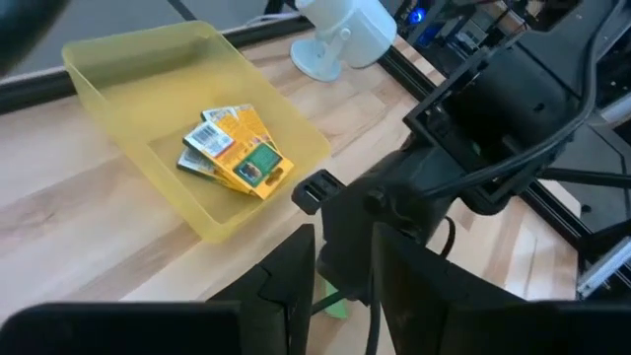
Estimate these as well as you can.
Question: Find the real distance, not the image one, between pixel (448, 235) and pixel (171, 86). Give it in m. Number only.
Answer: 0.465

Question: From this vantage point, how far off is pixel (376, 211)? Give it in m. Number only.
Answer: 0.179

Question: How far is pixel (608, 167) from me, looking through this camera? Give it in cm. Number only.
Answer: 326.6

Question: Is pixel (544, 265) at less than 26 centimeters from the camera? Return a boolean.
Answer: False

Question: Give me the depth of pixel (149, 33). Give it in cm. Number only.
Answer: 38.2

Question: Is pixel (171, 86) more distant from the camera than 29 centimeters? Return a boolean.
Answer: True

